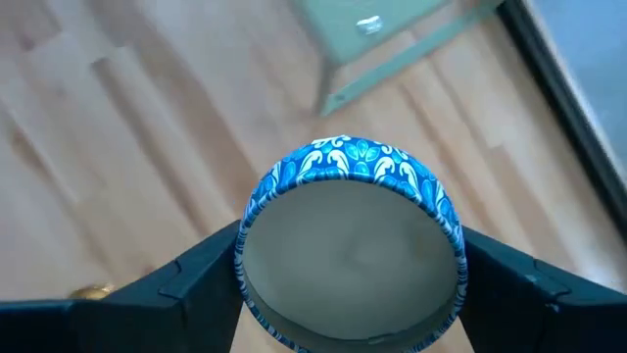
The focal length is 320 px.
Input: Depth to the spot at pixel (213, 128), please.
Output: 334 millimetres
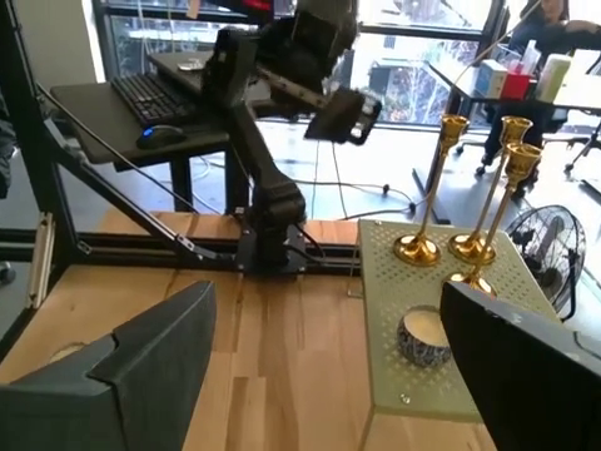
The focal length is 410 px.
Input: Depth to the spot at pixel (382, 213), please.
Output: 2673 millimetres
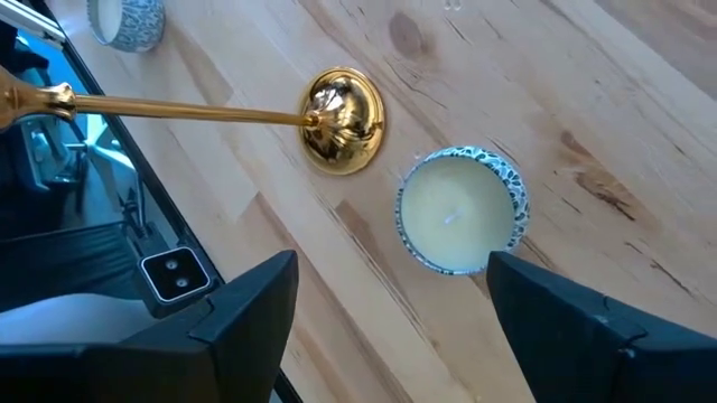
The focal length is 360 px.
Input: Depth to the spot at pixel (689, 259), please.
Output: 157 millimetres
